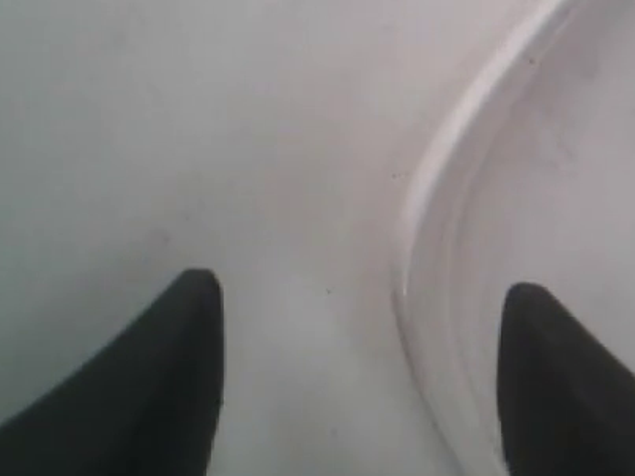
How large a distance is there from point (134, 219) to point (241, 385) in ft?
0.160

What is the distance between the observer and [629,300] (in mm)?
237

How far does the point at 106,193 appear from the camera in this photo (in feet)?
0.481

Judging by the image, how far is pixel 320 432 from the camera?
0.640 ft

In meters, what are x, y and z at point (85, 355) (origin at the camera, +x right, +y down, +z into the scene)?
(-0.044, 0.022, 0.157)

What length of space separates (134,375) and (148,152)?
0.061 m

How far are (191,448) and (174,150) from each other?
70 mm

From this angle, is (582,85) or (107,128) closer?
(107,128)

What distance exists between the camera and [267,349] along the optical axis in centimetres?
17.8

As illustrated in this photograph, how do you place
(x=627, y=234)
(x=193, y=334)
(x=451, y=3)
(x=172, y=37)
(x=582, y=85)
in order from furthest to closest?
(x=627, y=234) > (x=582, y=85) > (x=451, y=3) > (x=172, y=37) > (x=193, y=334)

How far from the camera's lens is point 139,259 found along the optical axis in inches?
6.09

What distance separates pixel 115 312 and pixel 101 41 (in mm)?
53

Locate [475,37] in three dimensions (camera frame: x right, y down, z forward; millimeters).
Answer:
(36, -46, 172)

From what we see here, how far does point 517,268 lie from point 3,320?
0.125 meters

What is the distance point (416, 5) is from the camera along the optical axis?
0.532ft

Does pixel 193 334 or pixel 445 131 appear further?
pixel 445 131

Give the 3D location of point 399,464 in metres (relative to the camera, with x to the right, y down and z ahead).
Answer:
(0.022, 0.060, 0.213)

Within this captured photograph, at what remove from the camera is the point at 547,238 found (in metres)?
0.209

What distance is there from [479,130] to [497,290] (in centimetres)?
4.8

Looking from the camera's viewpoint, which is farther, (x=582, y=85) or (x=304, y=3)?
(x=582, y=85)

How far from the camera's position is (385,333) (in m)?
0.194

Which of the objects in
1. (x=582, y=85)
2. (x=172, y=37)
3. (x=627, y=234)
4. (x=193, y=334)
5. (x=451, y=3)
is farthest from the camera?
(x=627, y=234)

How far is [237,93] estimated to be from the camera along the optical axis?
0.151 metres
